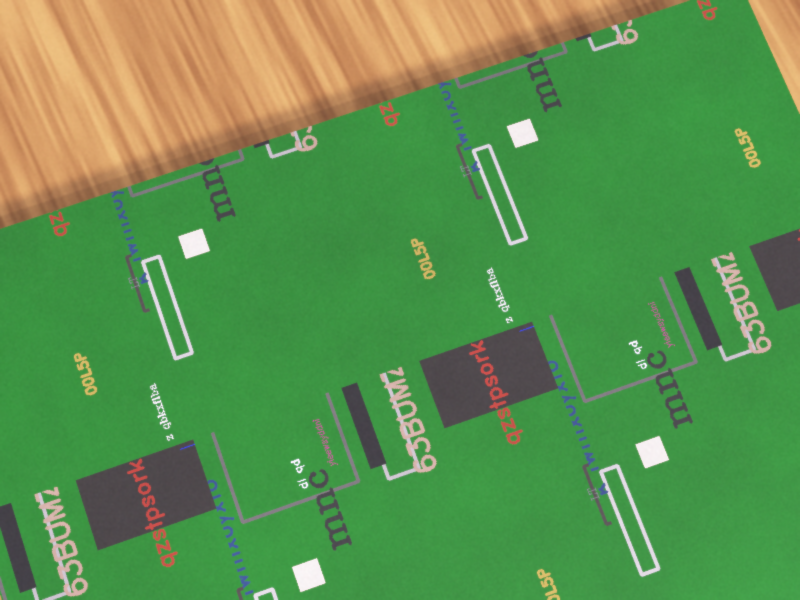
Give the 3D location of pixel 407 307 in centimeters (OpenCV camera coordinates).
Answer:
(0.2, 0.2, 47.7)

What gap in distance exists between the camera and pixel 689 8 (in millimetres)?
502

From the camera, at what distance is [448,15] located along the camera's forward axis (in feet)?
1.691

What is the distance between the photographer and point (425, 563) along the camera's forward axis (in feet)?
1.503

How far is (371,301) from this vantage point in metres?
0.477

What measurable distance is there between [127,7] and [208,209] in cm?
7.1

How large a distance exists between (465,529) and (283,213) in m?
0.095

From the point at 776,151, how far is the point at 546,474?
107mm

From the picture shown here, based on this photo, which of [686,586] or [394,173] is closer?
[686,586]

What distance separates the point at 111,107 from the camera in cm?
50.7

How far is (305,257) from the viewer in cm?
48.1

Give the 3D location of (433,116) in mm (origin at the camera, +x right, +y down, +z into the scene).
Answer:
(9, -49, 492)

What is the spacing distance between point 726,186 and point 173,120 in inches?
5.91

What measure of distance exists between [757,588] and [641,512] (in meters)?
0.034

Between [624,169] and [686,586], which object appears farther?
[624,169]

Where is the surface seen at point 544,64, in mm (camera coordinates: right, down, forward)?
(39, -63, 497)

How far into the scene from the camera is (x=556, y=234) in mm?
483

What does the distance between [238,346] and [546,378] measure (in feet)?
0.260

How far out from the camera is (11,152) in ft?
1.650

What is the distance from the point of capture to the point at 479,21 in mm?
515
